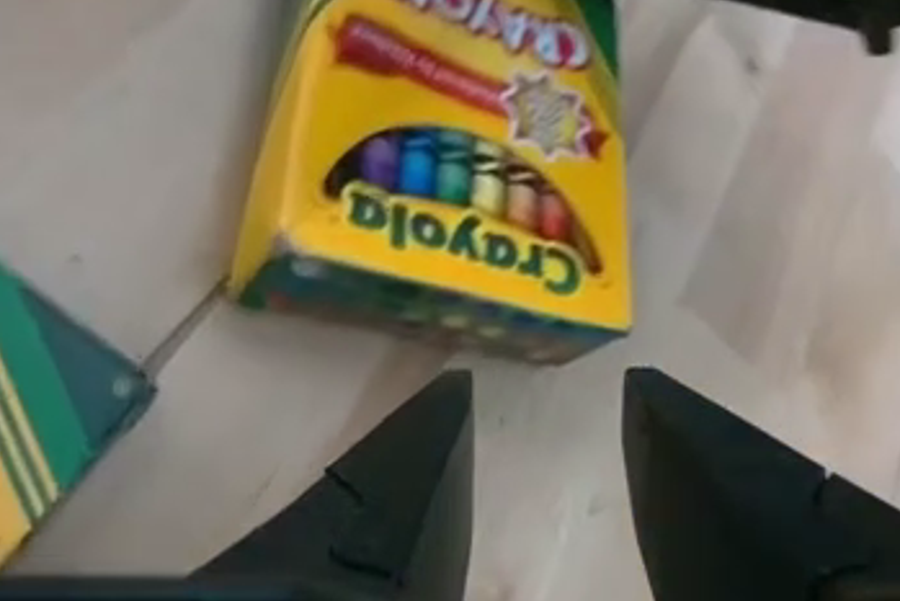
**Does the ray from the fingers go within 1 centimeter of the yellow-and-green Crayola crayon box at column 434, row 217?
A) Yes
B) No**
B

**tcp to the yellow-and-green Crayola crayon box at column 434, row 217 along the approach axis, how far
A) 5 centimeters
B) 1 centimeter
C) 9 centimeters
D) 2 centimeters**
A

